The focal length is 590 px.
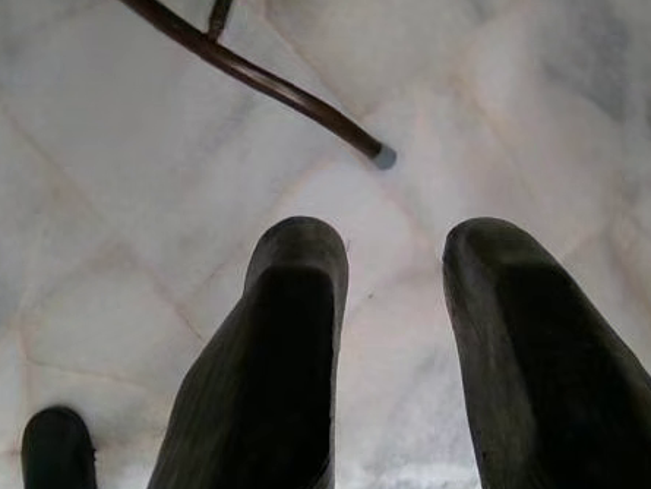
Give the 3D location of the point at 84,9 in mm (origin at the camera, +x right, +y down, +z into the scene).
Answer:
(-276, -268, 671)

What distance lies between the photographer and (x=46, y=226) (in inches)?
25.74

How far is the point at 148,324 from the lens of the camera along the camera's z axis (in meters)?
0.646

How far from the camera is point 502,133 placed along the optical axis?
2.205ft

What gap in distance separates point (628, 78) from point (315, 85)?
0.382m

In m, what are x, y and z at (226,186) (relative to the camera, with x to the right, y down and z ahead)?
(-0.111, -0.064, 0.661)

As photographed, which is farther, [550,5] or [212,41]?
[550,5]

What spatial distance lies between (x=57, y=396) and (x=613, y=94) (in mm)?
721

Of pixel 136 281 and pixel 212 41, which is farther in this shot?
pixel 136 281

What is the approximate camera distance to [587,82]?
0.689m

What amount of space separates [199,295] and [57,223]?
17.6 centimetres

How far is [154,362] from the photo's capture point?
64.2 centimetres

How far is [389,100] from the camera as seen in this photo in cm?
67.2

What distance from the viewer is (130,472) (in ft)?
2.076

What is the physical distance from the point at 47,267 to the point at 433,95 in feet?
1.549

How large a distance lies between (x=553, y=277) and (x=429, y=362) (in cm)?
59.3

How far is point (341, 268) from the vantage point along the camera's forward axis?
9.1 cm

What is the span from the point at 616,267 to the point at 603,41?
0.278m

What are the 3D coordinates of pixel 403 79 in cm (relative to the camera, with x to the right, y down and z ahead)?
(9.0, -19.0, 67.4)

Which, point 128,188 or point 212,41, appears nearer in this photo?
point 212,41

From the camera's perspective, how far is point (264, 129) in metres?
0.666
